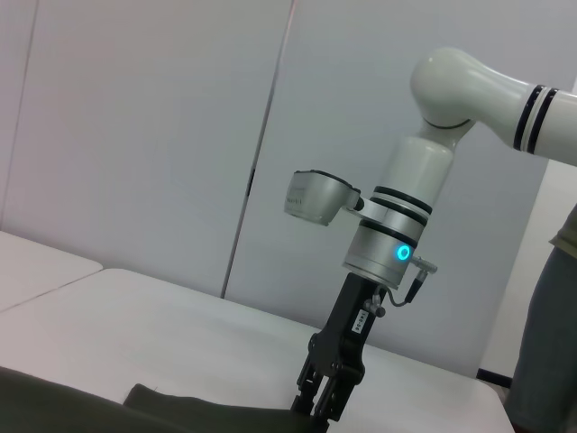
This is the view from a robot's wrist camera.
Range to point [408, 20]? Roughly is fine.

Approximately 74 centimeters

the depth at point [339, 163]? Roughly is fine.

Approximately 78 centimeters

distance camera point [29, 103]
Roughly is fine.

Approximately 84 centimeters

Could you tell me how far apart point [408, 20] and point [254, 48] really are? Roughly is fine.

Approximately 21 centimeters

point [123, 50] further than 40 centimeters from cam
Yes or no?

Yes

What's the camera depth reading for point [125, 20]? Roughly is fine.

Approximately 80 centimeters

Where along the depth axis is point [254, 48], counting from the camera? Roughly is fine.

Approximately 78 centimeters

